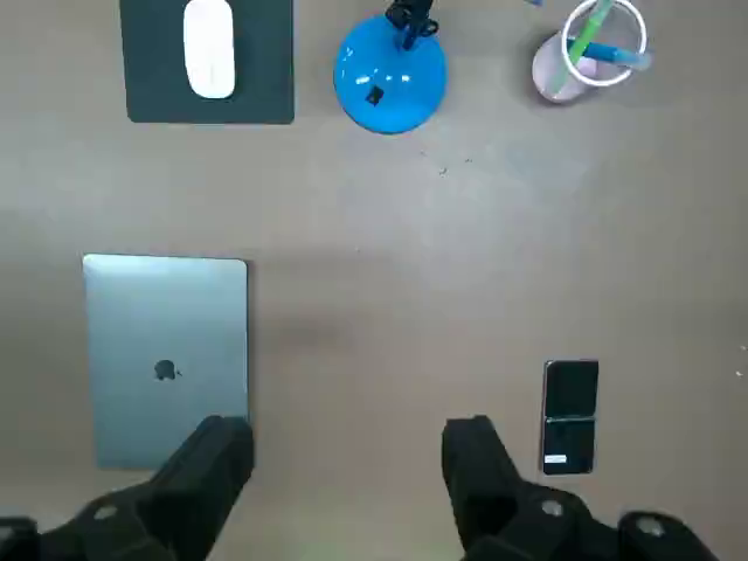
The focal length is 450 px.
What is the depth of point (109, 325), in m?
0.59
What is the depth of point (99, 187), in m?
0.57
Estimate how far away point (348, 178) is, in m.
0.58
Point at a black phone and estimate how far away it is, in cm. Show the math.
Location: (569, 388)
Edges: (542, 415), (596, 418)
Apparent span = sqrt((596 - 542)**2 + (418 - 415)**2) = 54 px
Real span ~ 7.7 cm
Depth = focal length * real span / apparent span = 450 * 7.7 / 54 = 64.2 cm
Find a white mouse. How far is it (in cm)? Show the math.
Location: (208, 20)
Edges: (185, 50), (233, 48)
Apparent span = sqrt((233 - 185)**2 + (50 - 48)**2) = 48 px
Real span ~ 5.6 cm
Depth = focal length * real span / apparent span = 450 * 5.6 / 48 = 52.5 cm
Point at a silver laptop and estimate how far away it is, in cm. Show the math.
Location: (167, 316)
Edges: (88, 361), (246, 360)
Apparent span = sqrt((246 - 88)**2 + (361 - 360)**2) = 158 px
Real span ~ 21.1 cm
Depth = focal length * real span / apparent span = 450 * 21.1 / 158 = 60.1 cm
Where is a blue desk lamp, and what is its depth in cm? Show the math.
Location: (390, 64)
Edges: (333, 80), (444, 56)
Apparent span = sqrt((444 - 333)**2 + (80 - 56)**2) = 114 px
Real span ~ 13.8 cm
Depth = focal length * real span / apparent span = 450 * 13.8 / 114 = 54.5 cm
